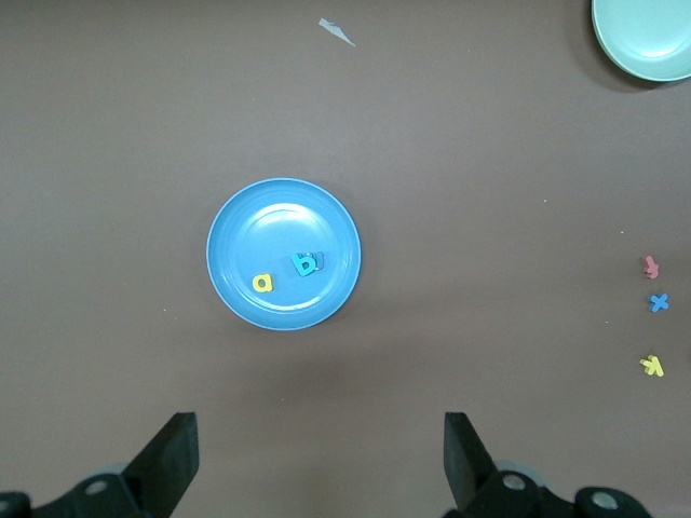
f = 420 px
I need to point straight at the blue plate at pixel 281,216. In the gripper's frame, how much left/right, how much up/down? 0.08 metres to the left, 0.09 metres up.
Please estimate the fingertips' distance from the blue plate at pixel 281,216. About 0.41 metres.
